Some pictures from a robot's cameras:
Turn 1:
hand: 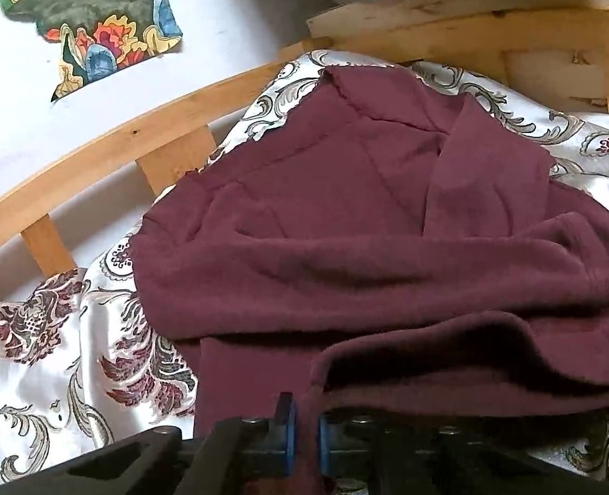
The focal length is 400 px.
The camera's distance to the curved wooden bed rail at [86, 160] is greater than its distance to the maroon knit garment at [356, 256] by 17.7 cm.
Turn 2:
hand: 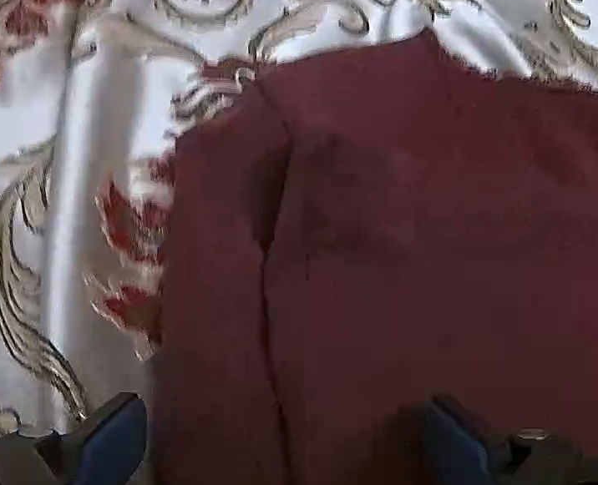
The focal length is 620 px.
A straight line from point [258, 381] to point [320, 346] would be 2.0 cm long.
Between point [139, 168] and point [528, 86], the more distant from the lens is point [528, 86].
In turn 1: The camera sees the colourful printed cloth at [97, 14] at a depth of 50.3 cm.
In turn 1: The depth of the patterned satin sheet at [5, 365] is 35.1 cm.
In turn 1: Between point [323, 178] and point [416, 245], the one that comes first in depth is point [416, 245].
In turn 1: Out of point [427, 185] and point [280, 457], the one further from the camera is point [427, 185].
